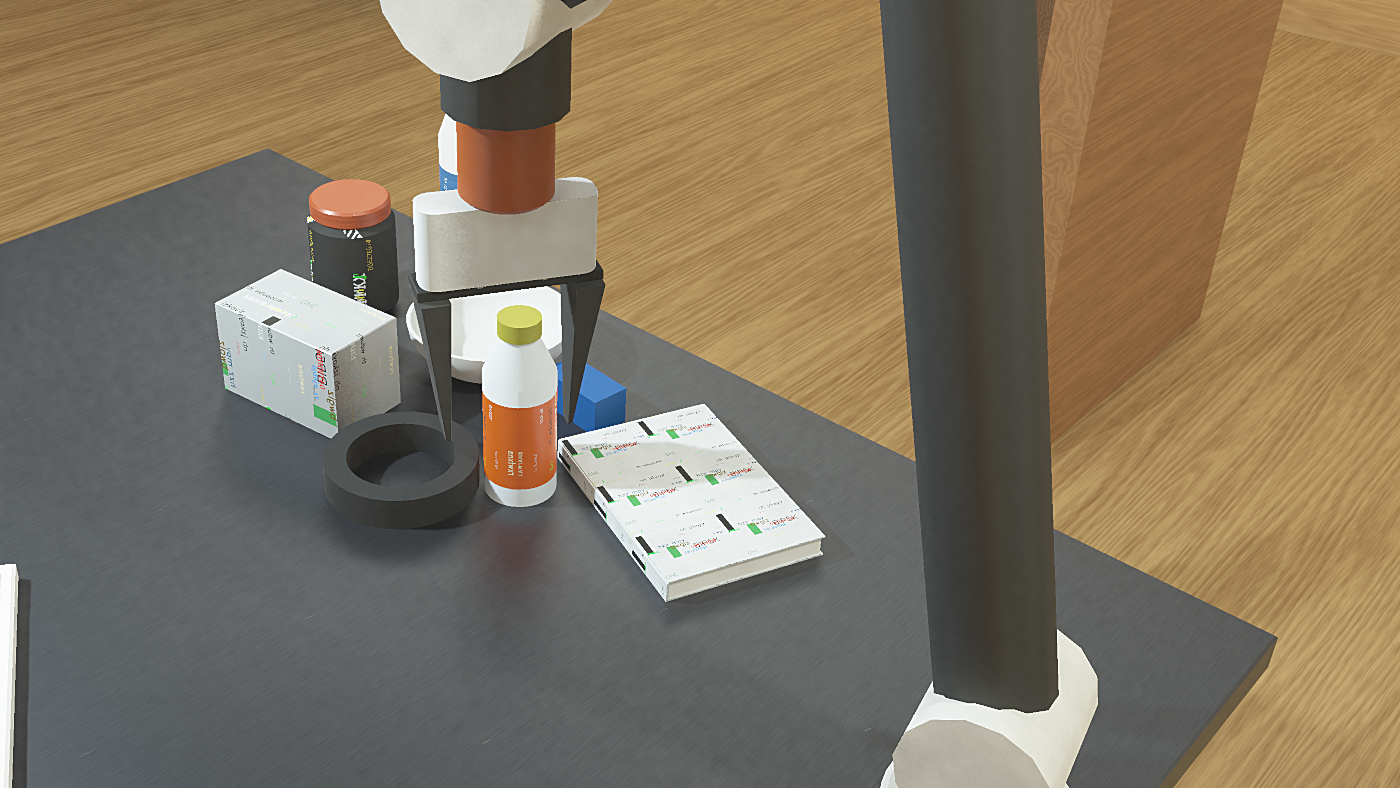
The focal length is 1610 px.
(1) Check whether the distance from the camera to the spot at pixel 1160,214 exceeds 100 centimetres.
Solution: Yes.
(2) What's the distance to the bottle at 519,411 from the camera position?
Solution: 108 centimetres.
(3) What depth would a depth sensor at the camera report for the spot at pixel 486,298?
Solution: 131 centimetres.
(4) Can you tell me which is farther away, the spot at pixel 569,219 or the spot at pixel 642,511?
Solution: The spot at pixel 642,511.
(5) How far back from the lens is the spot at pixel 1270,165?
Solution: 341 centimetres.
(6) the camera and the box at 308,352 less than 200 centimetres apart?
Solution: Yes.
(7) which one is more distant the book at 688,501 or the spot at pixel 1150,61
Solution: The spot at pixel 1150,61.
